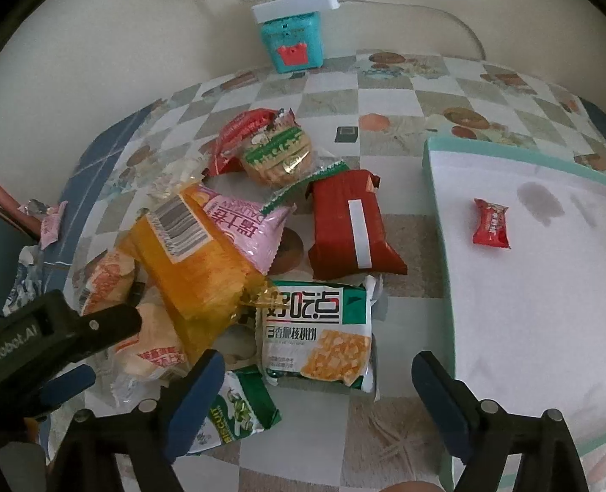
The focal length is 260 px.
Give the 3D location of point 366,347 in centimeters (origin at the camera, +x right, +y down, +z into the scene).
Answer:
(3.0, 4.8, 11.4)

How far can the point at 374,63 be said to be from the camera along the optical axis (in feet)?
0.959

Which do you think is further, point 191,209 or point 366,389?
point 191,209

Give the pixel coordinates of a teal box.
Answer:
(293, 45)

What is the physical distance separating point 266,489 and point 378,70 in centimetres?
44.0

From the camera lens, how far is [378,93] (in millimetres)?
250

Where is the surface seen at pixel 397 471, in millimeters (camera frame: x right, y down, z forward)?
(53, 126, 99)

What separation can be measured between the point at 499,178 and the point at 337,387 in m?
0.203

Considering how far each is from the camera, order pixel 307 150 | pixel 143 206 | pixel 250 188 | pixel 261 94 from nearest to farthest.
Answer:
pixel 307 150 < pixel 250 188 < pixel 143 206 < pixel 261 94

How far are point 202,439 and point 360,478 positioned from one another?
9.5cm

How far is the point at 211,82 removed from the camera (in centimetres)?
36.8

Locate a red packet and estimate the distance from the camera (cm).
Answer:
(354, 226), 14.7 cm

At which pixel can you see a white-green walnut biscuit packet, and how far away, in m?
[318,336], 0.124 m

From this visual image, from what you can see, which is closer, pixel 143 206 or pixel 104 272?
pixel 104 272

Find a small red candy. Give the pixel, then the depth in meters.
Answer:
(491, 224), 0.138 meters

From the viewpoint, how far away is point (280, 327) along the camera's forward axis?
0.429 feet

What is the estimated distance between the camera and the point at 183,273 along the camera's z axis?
0.375 ft

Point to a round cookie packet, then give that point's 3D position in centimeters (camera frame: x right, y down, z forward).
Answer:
(278, 155), at (-1.7, -6.2, 17.0)

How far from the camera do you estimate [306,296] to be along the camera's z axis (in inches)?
5.29

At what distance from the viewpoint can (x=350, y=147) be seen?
0.215 metres

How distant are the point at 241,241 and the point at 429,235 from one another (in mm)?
124

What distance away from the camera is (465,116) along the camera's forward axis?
8.27 inches
